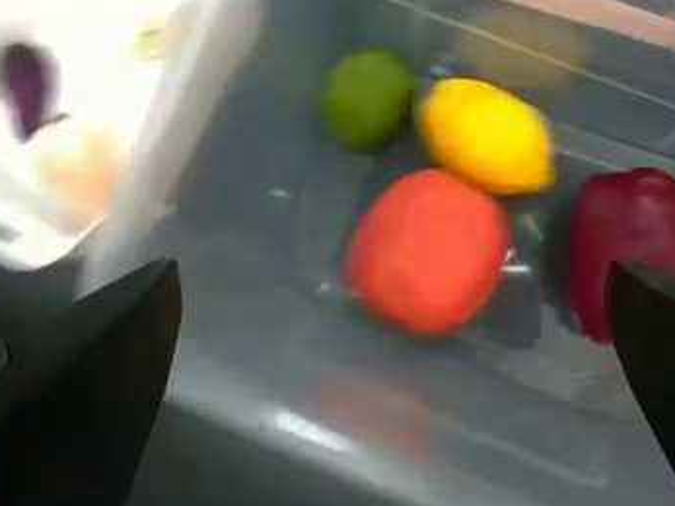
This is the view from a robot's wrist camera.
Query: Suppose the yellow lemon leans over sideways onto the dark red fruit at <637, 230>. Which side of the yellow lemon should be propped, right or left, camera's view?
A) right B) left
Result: A) right
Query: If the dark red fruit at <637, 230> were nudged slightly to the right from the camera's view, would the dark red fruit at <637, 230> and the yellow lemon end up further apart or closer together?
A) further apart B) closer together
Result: A) further apart
